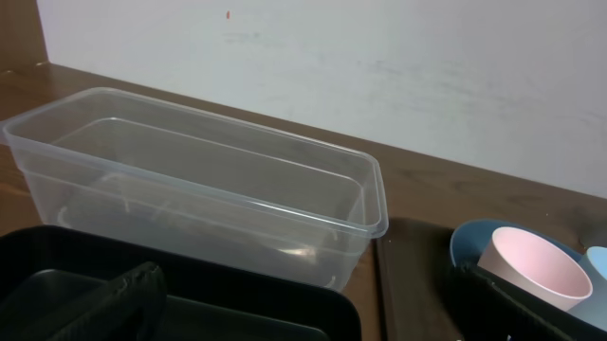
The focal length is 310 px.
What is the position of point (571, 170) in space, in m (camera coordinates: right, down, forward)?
(0.529, 0.000, 0.607)

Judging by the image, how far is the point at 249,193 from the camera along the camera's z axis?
1.246ft

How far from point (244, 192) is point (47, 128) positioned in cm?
19.9

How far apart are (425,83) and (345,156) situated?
31.6 centimetres

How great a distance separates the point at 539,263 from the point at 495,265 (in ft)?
0.18

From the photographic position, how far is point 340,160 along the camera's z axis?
1.098 feet

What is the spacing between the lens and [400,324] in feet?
0.91

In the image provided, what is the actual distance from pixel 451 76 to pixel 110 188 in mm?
543

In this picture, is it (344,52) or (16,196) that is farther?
(344,52)

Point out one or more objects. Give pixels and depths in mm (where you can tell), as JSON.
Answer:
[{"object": "black tray", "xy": [238, 285], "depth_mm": 244}, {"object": "clear tub", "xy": [191, 180]}, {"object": "pink cup", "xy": [531, 265], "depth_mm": 276}]

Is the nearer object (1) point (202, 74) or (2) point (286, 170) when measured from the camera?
(2) point (286, 170)

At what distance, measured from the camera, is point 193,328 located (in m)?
0.23

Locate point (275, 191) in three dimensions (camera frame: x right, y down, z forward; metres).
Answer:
(-0.036, 0.025, 0.372)

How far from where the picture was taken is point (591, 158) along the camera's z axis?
1.937 ft

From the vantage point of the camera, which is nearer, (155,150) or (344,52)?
(155,150)

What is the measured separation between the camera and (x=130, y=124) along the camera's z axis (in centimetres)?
34.2

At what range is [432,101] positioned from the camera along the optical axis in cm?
56.8

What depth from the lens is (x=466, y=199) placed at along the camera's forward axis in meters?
0.51
